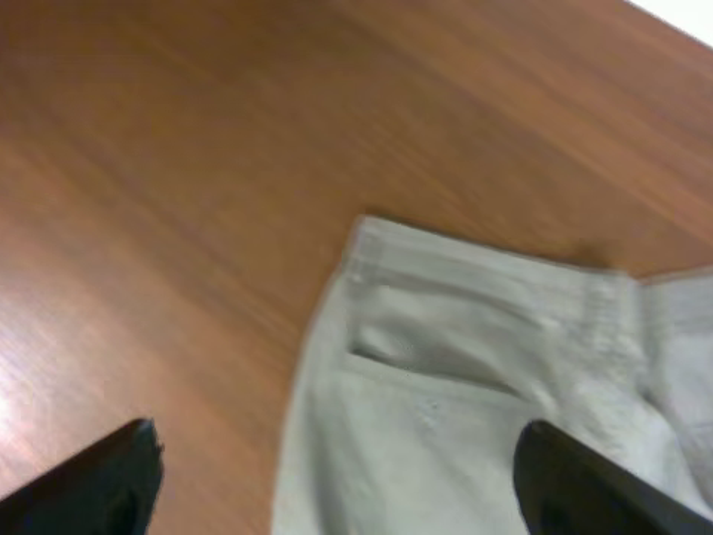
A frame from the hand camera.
> Estimate the camera's range to the spot at pixel (x=18, y=382). Measure in millimeters. No need to be exact. Answer in JSON.
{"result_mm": 366}
> How far is the spot at pixel (x=467, y=491) from me, looking through this camera, in millimeters? No need to be exact. Answer in JSON.
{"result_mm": 340}
> How far from the camera would you say the spot at pixel (x=400, y=477) is, in millimeters? No need to be exact. Answer in JSON.
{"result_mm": 343}
> Does the spot at pixel (x=40, y=296) fall at a range of less than 800 millimetres from the camera? Answer in JSON.
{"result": true}
> What's the range from the camera to the spot at pixel (x=419, y=165), in millimeters? No need to be exact. Answer in JSON.
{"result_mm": 397}
> The spot at pixel (x=18, y=382) to the spot at pixel (x=183, y=130), how far, in millimeters? No need to be exact. Answer in JSON.
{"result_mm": 244}
